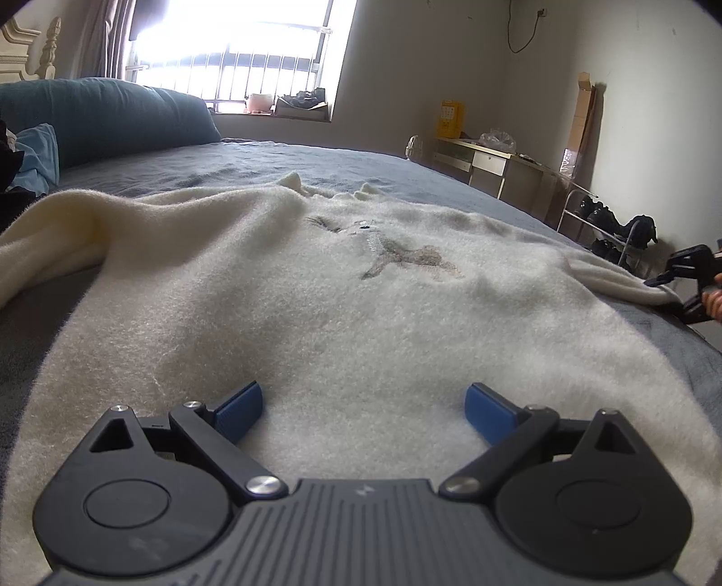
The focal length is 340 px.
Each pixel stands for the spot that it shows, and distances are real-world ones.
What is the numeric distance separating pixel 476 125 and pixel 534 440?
248.8 cm

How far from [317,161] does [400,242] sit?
2.046ft

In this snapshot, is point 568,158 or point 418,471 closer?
point 418,471

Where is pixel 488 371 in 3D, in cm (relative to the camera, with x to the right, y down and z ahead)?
(6.6, 3.3, 16.9)

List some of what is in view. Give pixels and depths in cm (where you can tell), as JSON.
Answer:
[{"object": "window", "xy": [235, 50]}, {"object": "shoe rack", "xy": [605, 226], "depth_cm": 119.5}, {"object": "teal pillow", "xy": [104, 117], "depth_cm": 60.8}, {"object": "grey-blue bed", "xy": [316, 162]}, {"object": "cream fuzzy sweater", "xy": [316, 289], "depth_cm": 21.4}, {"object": "desk", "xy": [488, 162], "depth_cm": 155.7}]

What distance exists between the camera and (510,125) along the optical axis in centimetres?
191.7

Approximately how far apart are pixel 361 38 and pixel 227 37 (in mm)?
1121

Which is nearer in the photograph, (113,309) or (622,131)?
(113,309)

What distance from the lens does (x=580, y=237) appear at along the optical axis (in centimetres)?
141.5

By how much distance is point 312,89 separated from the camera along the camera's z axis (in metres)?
2.15

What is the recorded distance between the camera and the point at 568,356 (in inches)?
7.47

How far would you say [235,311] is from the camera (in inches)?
6.84

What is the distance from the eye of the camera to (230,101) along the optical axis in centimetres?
202.0

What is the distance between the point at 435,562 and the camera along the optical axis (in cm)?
4.5

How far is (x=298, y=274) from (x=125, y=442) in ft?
0.55

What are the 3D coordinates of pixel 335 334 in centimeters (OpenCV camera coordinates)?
(-1.5, 1.3, 17.9)

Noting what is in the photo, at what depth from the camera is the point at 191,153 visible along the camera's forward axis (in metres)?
0.77

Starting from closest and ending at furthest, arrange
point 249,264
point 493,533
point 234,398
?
point 493,533
point 234,398
point 249,264
